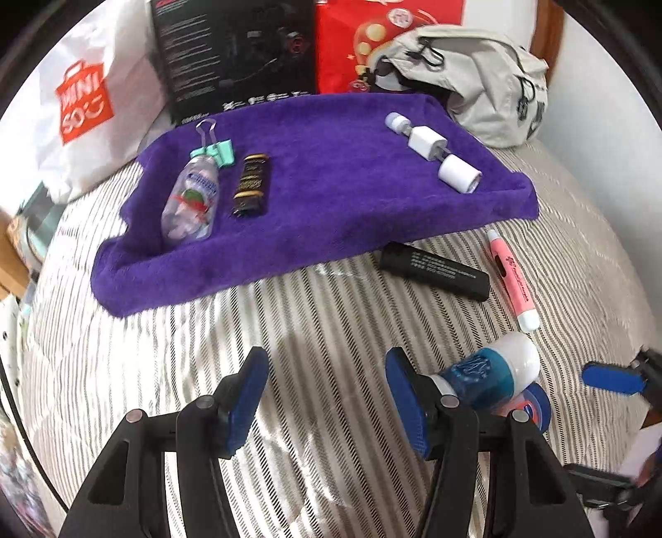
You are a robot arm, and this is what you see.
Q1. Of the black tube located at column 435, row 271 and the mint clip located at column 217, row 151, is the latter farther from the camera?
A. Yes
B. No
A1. A

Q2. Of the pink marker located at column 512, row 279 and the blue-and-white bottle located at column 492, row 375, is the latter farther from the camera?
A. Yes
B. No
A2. B

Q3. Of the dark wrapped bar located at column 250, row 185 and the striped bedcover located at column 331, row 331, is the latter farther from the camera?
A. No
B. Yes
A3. A

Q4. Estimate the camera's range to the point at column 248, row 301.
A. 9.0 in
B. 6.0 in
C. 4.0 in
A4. B

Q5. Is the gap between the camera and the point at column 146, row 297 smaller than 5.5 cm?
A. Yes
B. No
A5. B

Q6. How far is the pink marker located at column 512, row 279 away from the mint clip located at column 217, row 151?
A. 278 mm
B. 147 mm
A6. A

